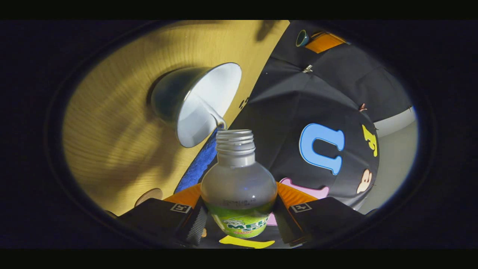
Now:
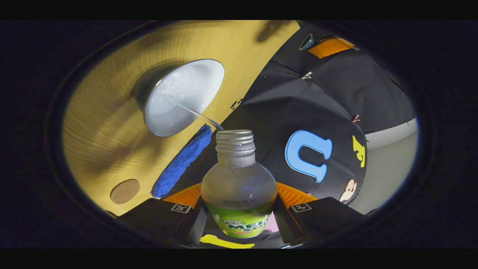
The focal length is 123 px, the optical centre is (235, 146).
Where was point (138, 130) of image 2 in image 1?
[156, 139]
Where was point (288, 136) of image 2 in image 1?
[300, 130]
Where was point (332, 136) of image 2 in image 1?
[342, 127]
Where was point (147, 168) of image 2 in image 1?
[167, 176]
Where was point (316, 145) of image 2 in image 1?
[329, 138]
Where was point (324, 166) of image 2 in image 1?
[338, 157]
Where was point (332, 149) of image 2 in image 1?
[345, 140]
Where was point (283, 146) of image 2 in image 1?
[296, 141]
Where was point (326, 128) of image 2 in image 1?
[335, 119]
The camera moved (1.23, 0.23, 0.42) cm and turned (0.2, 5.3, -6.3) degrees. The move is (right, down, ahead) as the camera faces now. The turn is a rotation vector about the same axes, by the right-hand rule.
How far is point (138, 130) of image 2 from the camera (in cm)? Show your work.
Same point in image 1: (156, 139)
Lens distortion: too large to triangulate
Depth by eye ~ 11.4 cm
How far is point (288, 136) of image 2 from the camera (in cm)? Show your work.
Same point in image 1: (300, 130)
Lens distortion: too large to triangulate
Depth by eye ~ 57.0 cm
